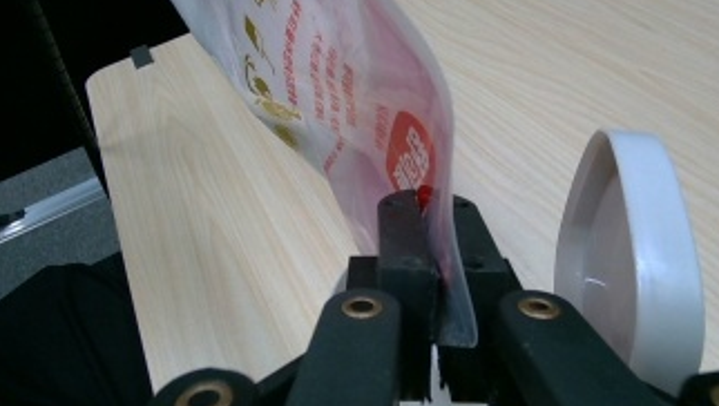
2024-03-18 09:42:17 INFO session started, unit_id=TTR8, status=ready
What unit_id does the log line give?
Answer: The unit_id in the log line is TTR8.
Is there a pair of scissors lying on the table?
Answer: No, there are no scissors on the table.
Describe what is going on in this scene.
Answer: A black gripper is holding a translucent, pinkish plastic packet printed with red text and gold designs above a light wood-grain table. A white, round-rimmed object stands on its edge to the right. Dark fabric and a patch of grey floor can be seen past the table on the left.
Could you estimate how far the surface at 59,201 is from the camera?
Answer: 131.4 centimetres
How far away from the viewer does the surface at 233,262 sit?
Answer: 34.1 centimetres
Need depth of the pouch at 320,56 from the camera.
Answer: 13.0 centimetres
Give the depth of the surface at 664,83 relative to the camera.
Answer: 37.6 centimetres
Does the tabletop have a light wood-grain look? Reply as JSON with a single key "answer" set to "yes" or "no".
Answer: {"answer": "yes"}
